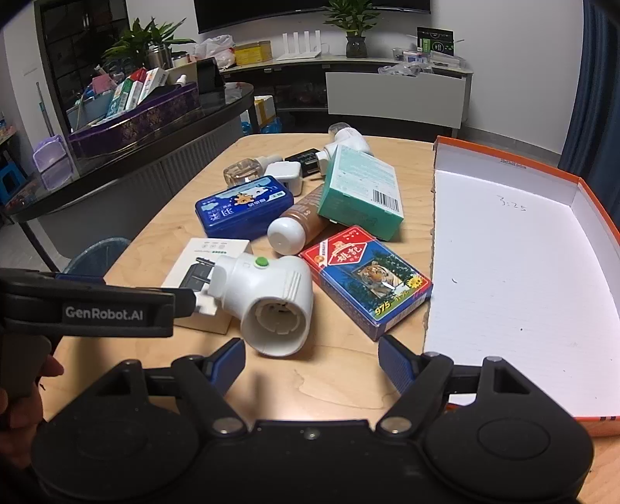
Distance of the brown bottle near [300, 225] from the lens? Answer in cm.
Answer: 23.7
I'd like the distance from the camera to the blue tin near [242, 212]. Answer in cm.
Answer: 25.5
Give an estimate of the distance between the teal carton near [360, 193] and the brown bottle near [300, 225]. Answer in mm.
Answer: 58
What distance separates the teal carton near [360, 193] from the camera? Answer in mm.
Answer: 238
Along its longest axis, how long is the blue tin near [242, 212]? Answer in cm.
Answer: 8.9
